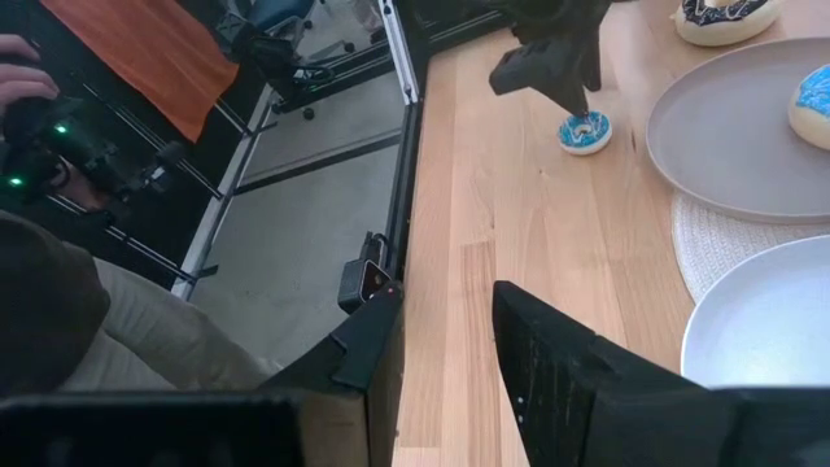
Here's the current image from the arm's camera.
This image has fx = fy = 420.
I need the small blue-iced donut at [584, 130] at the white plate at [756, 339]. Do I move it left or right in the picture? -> right
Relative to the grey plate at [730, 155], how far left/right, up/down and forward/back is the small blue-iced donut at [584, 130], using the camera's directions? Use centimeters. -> 9.3 centimetres left; 3.6 centimetres up; 6.9 centimetres forward
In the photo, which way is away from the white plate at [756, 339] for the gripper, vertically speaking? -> up
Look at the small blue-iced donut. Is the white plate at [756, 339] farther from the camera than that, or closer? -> closer
